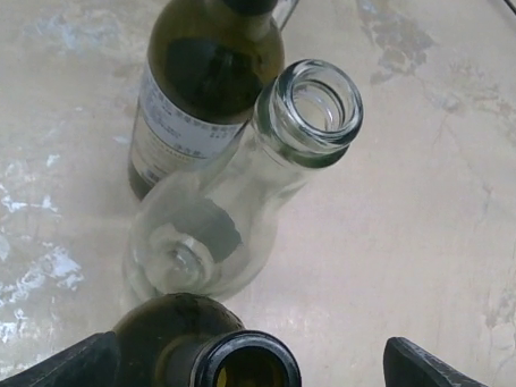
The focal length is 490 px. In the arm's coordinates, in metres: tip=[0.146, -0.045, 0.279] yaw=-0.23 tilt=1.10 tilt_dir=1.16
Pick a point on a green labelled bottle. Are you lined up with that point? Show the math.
Green labelled bottle: at (217, 57)
Going straight down, the gripper lands at: (250, 341)
Error right in the image ≈ 0.000 m
Error up in the image ≈ 0.142 m
Image right, in the arm's axes = (cos(yaw), sin(yaw)) = (cos(-0.23), sin(-0.23)) = (0.974, -0.228)
Image up, in the arm's axes = (-sin(yaw), cos(yaw)) = (0.228, 0.974)
Move = error right × image right + error up × image up = 0.000 × (0.974, -0.228) + 0.142 × (0.228, 0.974) = (0.032, 0.138) m
Goal = tip + move = (0.146, -0.045) + (0.032, 0.138) = (0.178, 0.093) m
Distance to move = √(0.032² + 0.138²) = 0.142 m
Lined up (within 0.02 m)? 0.142 ≥ 0.02, so no
